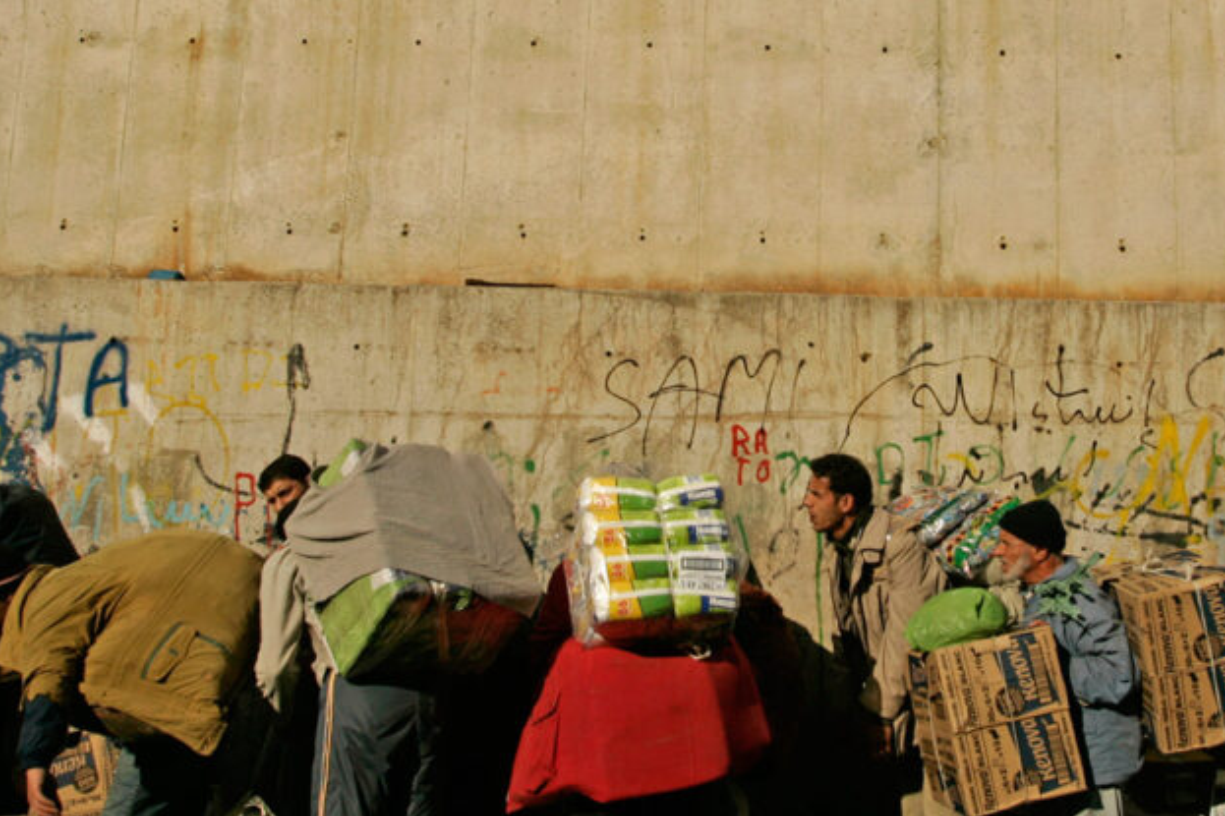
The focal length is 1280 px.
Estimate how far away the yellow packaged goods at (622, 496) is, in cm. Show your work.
Edge pixels: (579, 499), (657, 499)
Real span ≈ 28.8 cm
Span in pixels = 657 - 579 = 78 px
Depth = focal length · real span / span in pixels = 1280 · 28.8 / 78 = 472.6 cm
